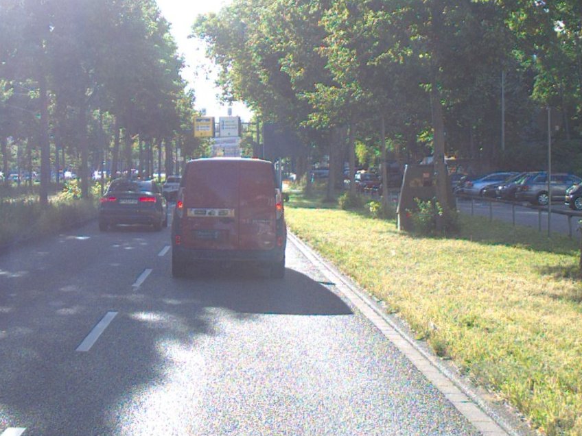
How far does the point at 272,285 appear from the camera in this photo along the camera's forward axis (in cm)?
1603

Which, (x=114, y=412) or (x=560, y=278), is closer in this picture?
(x=114, y=412)

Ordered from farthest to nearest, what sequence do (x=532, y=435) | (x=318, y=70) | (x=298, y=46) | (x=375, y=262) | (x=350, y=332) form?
(x=298, y=46), (x=318, y=70), (x=375, y=262), (x=350, y=332), (x=532, y=435)

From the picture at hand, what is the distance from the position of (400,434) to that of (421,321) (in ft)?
14.6

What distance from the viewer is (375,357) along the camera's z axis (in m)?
9.74

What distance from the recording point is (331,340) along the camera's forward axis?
10.7 meters

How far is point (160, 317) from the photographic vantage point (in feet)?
40.2

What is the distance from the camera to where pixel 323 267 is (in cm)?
1966

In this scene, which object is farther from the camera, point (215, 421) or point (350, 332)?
point (350, 332)

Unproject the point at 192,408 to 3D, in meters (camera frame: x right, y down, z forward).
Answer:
(-0.66, 1.22, 7.47)

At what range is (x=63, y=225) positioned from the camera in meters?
29.6

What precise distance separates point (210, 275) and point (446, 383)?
930cm

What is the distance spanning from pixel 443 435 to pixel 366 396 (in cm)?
116

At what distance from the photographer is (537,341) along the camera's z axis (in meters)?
10.1

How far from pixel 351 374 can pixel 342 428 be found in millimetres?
1858

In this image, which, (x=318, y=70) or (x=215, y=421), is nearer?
(x=215, y=421)

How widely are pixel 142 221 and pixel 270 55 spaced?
84.2ft

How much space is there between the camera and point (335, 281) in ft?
56.0

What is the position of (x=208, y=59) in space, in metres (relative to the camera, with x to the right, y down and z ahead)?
(-5.80, -10.59, 76.94)

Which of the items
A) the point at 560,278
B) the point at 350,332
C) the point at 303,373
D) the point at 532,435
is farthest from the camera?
the point at 560,278

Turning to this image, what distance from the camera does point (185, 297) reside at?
14.3m

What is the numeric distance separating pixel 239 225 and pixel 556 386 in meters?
8.59

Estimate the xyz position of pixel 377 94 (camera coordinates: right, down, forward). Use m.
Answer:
(2.68, -3.62, 34.13)
